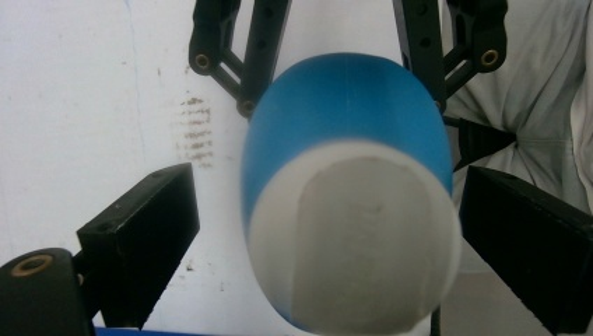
closer one (pixel x=129, y=32, pixel x=463, y=128) - Pixel x=129, y=32
shallower of pixel x=44, y=35 and pixel x=562, y=289 - Pixel x=562, y=289
pixel x=225, y=179 z-depth - 313 mm
distance from camera to pixel x=238, y=130 - 305 mm
pixel x=59, y=213 depth - 342 mm
